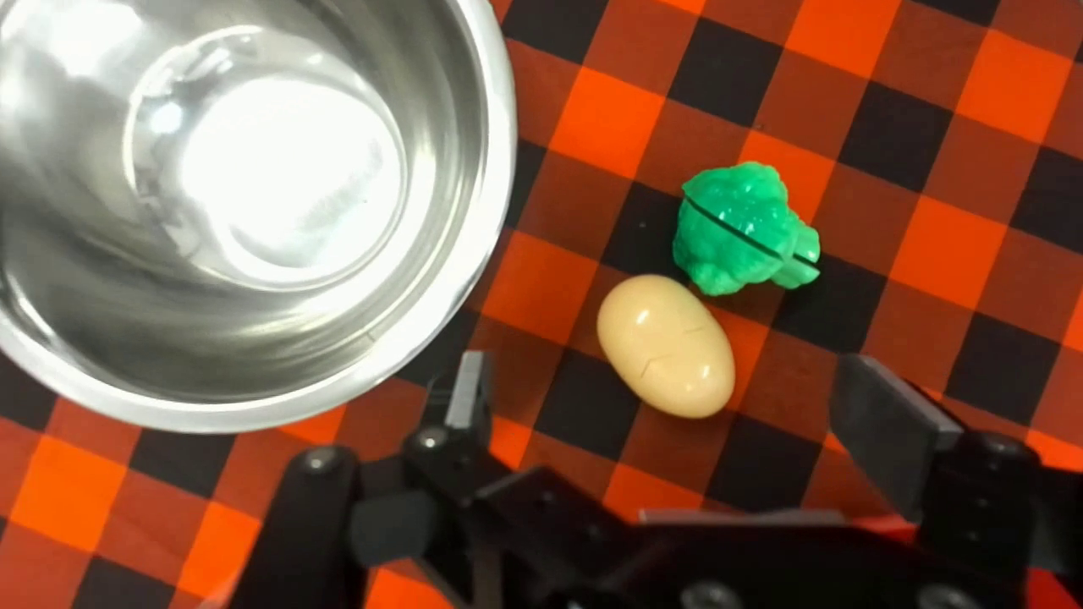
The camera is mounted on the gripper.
position of the tan egg wrt camera, x right, y down, z forward, units inches?
Answer: (1.9, 0.5, 9.5)
